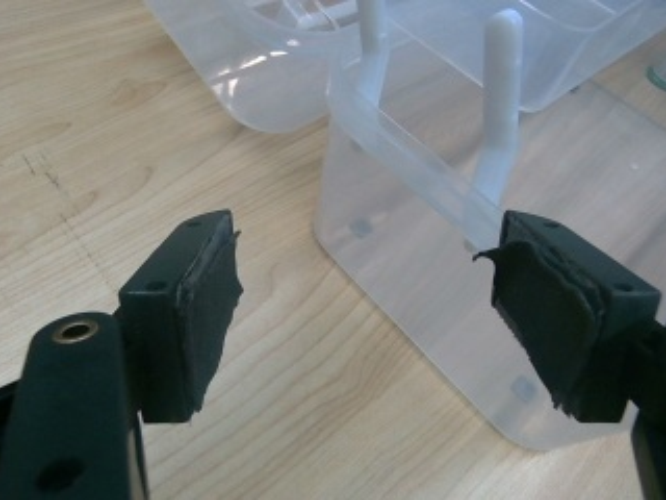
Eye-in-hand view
From the camera, how far is the point at (32,67), in millimeters? Leave out the unit.
294

Find the depth of the point at (1,140). Answer in millimeters. Leave out the unit.
259

At what distance from the camera does the point at (188,73) appear, in millimeters? Leave out the unit.
313

